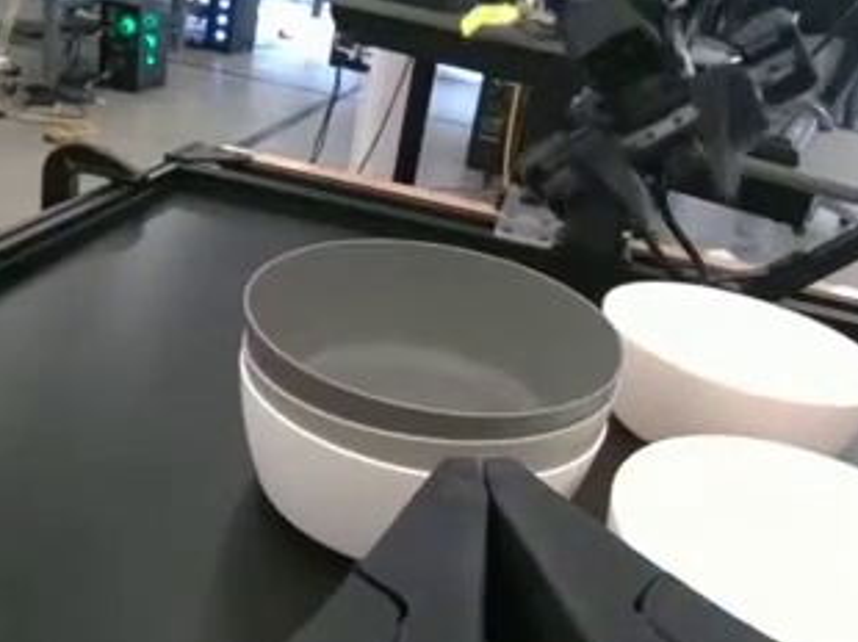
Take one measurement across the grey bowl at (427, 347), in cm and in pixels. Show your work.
True size ~ 15.9 cm
Opposite edges: (247, 317), (617, 366)
Apparent size = sqrt((617 - 247)**2 + (366 - 317)**2) = 373 px
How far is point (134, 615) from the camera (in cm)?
31.8
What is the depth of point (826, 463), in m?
0.395
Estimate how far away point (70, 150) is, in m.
0.710
